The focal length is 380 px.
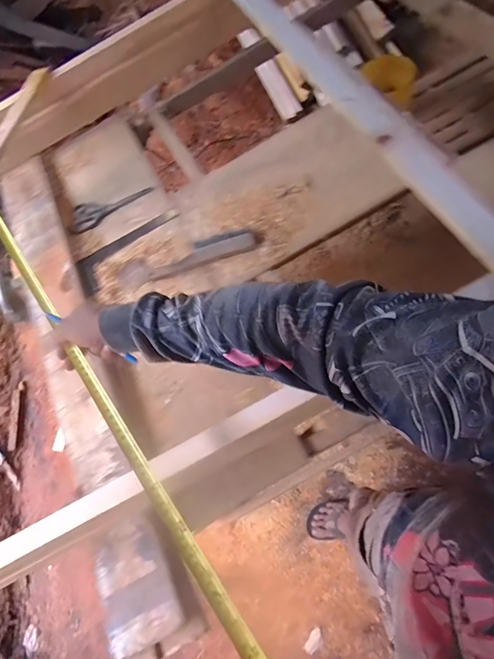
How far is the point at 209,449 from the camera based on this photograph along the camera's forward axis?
1.569 feet

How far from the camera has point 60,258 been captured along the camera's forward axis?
0.863m

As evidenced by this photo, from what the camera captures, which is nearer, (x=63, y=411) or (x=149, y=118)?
(x=63, y=411)

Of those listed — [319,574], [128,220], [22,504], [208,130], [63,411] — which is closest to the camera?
[63,411]

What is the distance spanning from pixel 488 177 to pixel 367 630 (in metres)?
1.251

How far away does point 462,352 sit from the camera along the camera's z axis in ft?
0.689

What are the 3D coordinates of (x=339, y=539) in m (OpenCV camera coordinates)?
(0.297, 0.671, 1.226)

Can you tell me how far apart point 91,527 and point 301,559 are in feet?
2.846

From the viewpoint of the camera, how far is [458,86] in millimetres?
1145

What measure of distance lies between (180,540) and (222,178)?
739 millimetres

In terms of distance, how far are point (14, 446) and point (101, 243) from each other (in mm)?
1266

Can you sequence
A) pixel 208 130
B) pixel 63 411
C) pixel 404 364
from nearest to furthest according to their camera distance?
pixel 404 364, pixel 63 411, pixel 208 130

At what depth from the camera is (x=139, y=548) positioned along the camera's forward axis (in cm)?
57.8

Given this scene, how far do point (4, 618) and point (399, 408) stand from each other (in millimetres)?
1826

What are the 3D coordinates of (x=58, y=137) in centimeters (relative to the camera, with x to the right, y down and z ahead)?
(-50.9, -51.7, 103.4)

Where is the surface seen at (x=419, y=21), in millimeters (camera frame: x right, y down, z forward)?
(766, -1372, 1705)

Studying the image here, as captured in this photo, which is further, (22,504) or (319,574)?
(22,504)

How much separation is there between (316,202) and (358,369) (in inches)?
22.92

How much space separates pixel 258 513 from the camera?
1300 mm

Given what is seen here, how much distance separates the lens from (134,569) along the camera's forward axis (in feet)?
1.886

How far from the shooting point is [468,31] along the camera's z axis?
0.945 metres

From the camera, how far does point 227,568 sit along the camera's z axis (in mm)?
1275

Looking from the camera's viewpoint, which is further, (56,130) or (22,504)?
(22,504)
